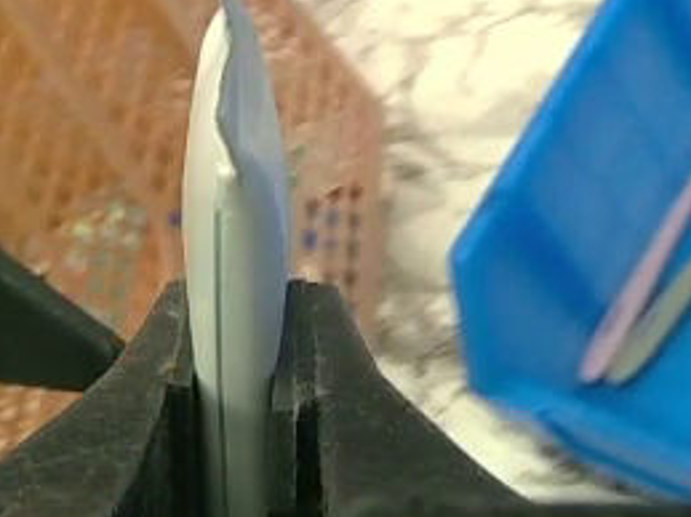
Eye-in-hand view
### Between the tube located at (244, 193) and the point at (369, 433), what's the distance?
about 30 millimeters

### Now determine: the tube located at (244, 193) or the point at (486, 219), which is farther from the camera?
the point at (486, 219)

### whats closer to the camera the point at (68, 313) or the point at (441, 182)
the point at (68, 313)

### For this photo, is the point at (369, 433) or the point at (620, 401) closer to the camera?
the point at (369, 433)

### Depth reading at the point at (380, 478)?
about 81 millimeters

